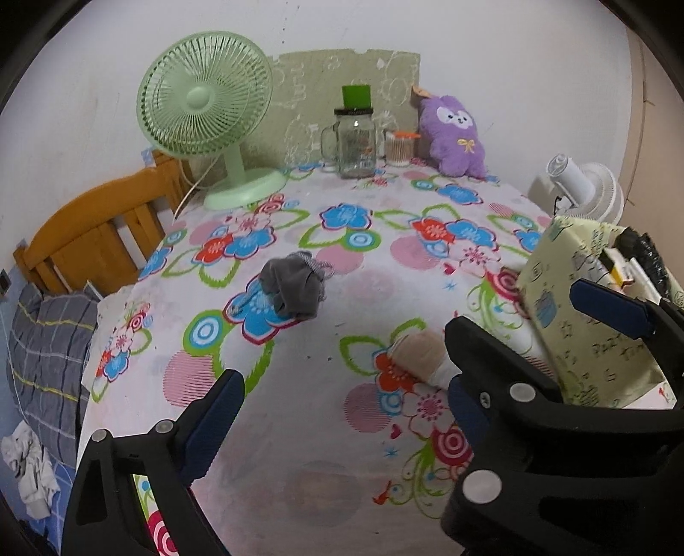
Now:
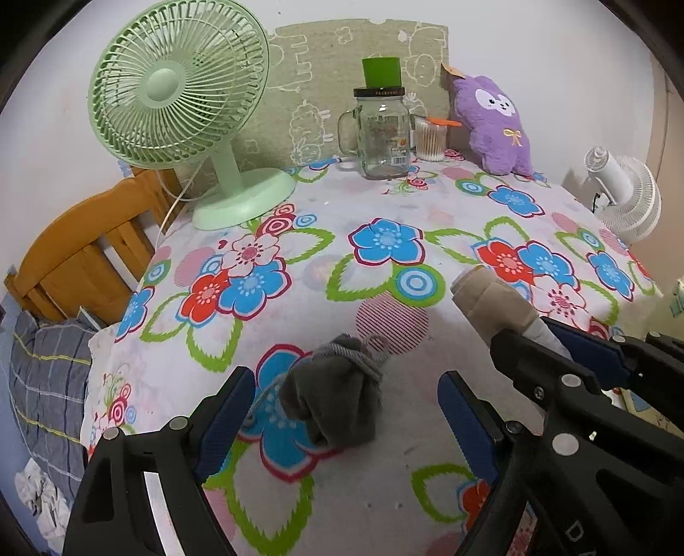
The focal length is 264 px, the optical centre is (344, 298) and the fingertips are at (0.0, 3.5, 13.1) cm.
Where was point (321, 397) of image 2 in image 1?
[283, 273]
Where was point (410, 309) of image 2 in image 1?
[352, 253]
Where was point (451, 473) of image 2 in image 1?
[368, 343]
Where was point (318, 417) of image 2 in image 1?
[279, 281]
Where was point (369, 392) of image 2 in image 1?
[314, 281]
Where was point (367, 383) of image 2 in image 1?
[313, 275]
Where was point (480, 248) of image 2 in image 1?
[415, 222]
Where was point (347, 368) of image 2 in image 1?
[301, 263]
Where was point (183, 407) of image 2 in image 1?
[190, 311]
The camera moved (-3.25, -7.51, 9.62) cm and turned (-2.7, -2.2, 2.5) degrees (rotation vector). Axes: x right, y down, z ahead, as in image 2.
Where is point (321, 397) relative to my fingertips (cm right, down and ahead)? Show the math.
Match in image 1: (283, 273)
Lens distortion: small
Without the rotation = (283, 273) rotated by (2.7, 2.2, -2.5) degrees = (292, 263)
Parallax in y = 263 - 397 = -134 px
Pixels from centre = 263 - 298 = -35 px
Depth = (focal length · move down - pixels from centre · move ahead) / parallax = (264 · (-7.51) - (-35) · 9.62) / (-134) = (-1982.64 - (-336.7)) / (-134) = -1645.94 / (-134) = 12.3 cm
Right of the camera ≈ -1.1 cm
Down from the camera ≈ 4.8 cm
Offset = (right, down, depth) - fingertips = (-1.1, 4.8, 12.3) - (0.0, 3.5, 13.1) = (-1.1, 1.3, -0.8) cm
Is that point where the fingertips would close? maybe
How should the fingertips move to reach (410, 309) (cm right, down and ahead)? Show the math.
Match in image 1: (352, 253)
Lens distortion: small
Without the rotation = (352, 253) rotated by (2.7, 2.2, -2.5) degrees = (360, 239)
Parallax in y = 239 - 309 = -70 px
Pixels from centre = 239 - 298 = -59 px
Depth = (focal length · move down - pixels from centre · move ahead) / parallax = (264 · (-7.51) - (-59) · 9.62) / (-70) = (-1982.64 - (-567.58)) / (-70) = -1415.06 / (-70) = 20.2 cm
Right of the camera = (x - centre x) · depth / focal length = (410 - 344) · 20.2 / 264 = 5.0 cm
Down from the camera = (y - centre y) · depth / focal length = (309 - 298) · 20.2 / 264 = 0.8 cm
Offset = (right, down, depth) - fingertips = (5.0, 0.8, 20.2) - (0.0, 3.5, 13.1) = (5.0, -2.7, 7.1) cm
Is that point where the fingertips would close? no
